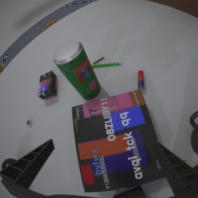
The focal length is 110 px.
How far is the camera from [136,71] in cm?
27.1

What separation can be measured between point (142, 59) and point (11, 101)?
0.48 metres

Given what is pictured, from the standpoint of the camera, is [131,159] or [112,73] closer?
[131,159]

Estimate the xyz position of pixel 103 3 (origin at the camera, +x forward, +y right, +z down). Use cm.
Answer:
(54.8, 1.2, -60.2)

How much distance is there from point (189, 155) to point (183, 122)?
0.07m

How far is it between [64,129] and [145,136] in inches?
7.06

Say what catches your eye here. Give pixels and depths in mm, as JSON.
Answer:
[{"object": "can", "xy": [77, 69], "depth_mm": 172}, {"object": "bolt", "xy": [99, 60], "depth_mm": 311}, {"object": "battery", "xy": [141, 80], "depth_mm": 241}, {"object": "box", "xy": [115, 143], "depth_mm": 169}]

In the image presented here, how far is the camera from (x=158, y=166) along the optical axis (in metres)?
0.14

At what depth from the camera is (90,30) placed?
41.1 cm

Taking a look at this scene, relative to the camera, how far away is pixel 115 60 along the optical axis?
30.3 cm

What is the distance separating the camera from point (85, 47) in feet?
1.19

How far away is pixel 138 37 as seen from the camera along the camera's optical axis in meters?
0.33

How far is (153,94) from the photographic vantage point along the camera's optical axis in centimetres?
23.5

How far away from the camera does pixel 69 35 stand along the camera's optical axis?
0.43m

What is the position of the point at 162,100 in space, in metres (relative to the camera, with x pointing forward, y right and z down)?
(0.223, 0.138, 0.005)

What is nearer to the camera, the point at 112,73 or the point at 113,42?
the point at 112,73

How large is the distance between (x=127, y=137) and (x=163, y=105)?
11.7cm

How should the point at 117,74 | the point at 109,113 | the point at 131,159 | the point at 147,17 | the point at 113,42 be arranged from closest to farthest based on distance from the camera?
the point at 131,159, the point at 109,113, the point at 117,74, the point at 113,42, the point at 147,17
